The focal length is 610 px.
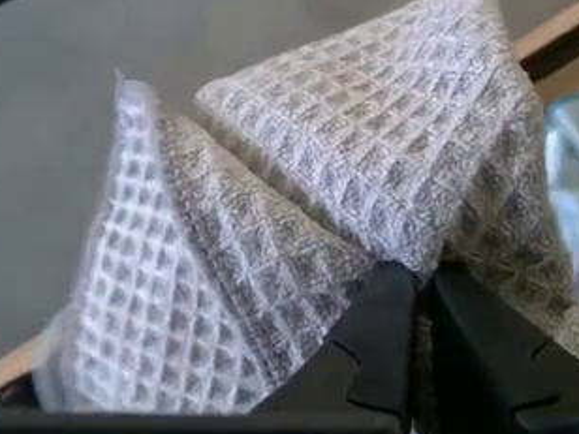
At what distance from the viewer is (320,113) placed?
12.1cm

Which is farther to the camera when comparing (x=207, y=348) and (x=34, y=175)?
(x=34, y=175)

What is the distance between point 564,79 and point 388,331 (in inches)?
19.76

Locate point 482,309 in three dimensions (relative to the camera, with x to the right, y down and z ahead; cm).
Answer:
(2.7, 1.3, 8.2)

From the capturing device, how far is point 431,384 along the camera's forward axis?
0.091 meters

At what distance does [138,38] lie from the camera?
1640 millimetres

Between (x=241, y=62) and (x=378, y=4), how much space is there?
1.312 ft

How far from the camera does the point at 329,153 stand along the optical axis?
114mm

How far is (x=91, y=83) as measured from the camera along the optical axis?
1.604 meters

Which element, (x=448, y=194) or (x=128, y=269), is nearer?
(x=448, y=194)

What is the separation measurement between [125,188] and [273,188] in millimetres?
33

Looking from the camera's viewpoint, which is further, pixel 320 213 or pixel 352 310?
pixel 320 213

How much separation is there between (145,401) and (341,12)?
1.592 m

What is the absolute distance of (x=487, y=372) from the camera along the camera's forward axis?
0.217 ft

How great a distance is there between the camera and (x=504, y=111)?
107mm

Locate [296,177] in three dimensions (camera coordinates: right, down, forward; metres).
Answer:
(0.002, -0.008, 0.118)

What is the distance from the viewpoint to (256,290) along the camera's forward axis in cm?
11.4

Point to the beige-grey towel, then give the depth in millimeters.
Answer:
(391, 230), 103 millimeters
